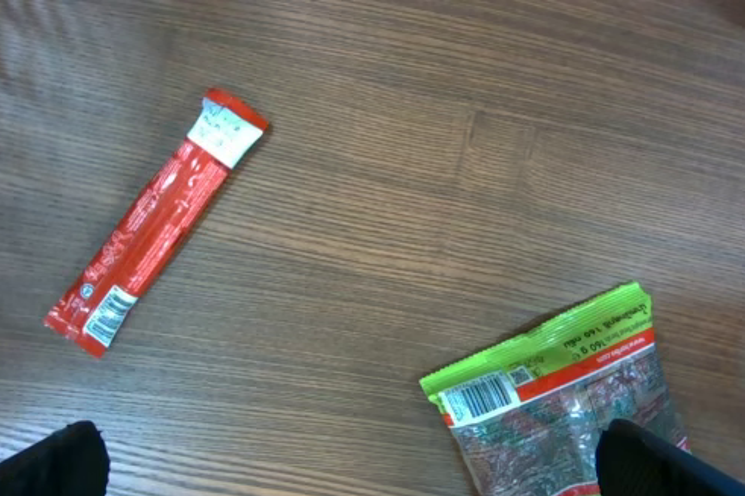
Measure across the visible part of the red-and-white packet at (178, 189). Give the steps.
True size ~ 15.2 cm
Opposite edges: (71, 339), (242, 102)
Apparent size = sqrt((242 - 71)**2 + (339 - 102)**2) = 292 px
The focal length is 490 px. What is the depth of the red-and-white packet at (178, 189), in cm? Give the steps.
Distance = focal length * true size / apparent size = 490 * 15.2 / 292 = 25.5 cm
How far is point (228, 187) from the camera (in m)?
0.26
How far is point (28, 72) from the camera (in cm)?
24.4
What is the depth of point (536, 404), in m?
0.27
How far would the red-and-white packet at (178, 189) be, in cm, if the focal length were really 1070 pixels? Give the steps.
Distance = focal length * true size / apparent size = 1070 * 15.2 / 292 = 55.7 cm
